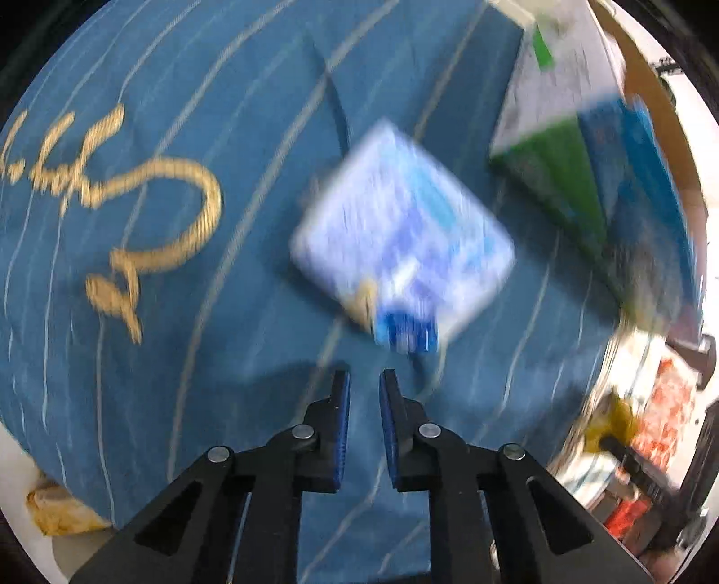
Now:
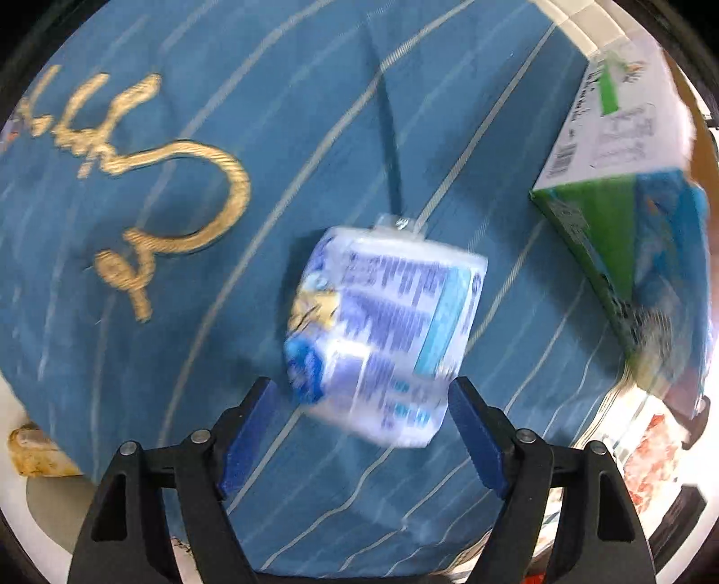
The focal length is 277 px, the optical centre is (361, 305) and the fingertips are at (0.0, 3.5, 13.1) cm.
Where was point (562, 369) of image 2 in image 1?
[557, 325]
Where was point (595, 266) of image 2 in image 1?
[565, 215]
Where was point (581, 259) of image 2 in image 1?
[550, 213]
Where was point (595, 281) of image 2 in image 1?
[569, 232]
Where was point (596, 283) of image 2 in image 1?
[571, 234]
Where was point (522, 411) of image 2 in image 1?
[525, 374]
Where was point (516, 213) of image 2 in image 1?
[478, 182]
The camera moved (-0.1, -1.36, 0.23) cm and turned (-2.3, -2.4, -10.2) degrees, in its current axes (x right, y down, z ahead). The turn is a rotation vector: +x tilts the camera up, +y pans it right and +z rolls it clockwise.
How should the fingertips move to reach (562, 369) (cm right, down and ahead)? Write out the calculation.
In image 1: (557, 325)
Lens distortion: too large to triangulate
Depth by eye ≈ 17.1 cm
Right of the camera ≈ 15.8 cm
Down from the camera ≈ 5.0 cm
Offset = (right, down, depth) - fingertips = (15.8, 5.0, 17.1) - (0.0, 3.5, 13.1) = (15.8, 1.5, 4.0) cm
Is that point where the fingertips would close? no
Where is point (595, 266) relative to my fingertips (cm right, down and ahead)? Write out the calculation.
In image 1: (565, 215)
Lens distortion: too large to triangulate
Depth by eye ≈ 13.6 cm
Right of the camera ≈ 15.9 cm
Down from the camera ≈ -2.7 cm
Offset = (right, down, depth) - fingertips = (15.9, -2.7, 13.6) - (0.0, 3.5, 13.1) = (15.9, -6.2, 0.5) cm
Is that point where the fingertips would close? no
